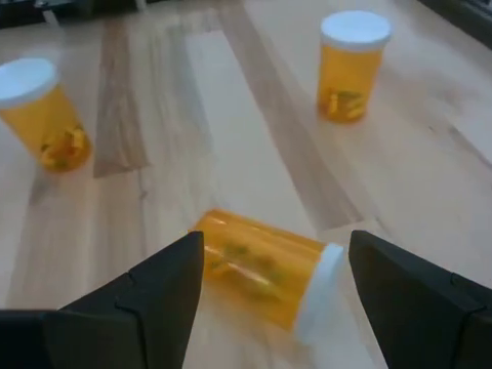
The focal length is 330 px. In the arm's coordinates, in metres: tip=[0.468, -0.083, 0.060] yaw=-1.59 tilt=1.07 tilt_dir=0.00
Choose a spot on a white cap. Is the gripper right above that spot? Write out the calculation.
White cap: pixel (17, 82)
Where the gripper would land: (275, 291)
Gap right in the image ≈ -0.148 m
Gap up in the image ≈ 0.119 m
Image right, in the arm's axes = (cos(yaw), sin(yaw)) = (cos(-1.59), sin(-1.59)) = (-0.019, -1.000)
Image up, in the arm's axes = (-sin(yaw), cos(yaw)) = (1.000, -0.019)
Move = gap right × image right + gap up × image up = -0.148 × (-0.019, -1.000) + 0.119 × (1.000, -0.019) = (0.122, 0.146) m
Goal = tip + move = (0.468, -0.083) + (0.122, 0.146) = (0.590, 0.063) m
Distance to move = √(0.122² + 0.146²) = 0.190 m
Lined up (within 0.02 m)? 0.190 ≥ 0.02, so no
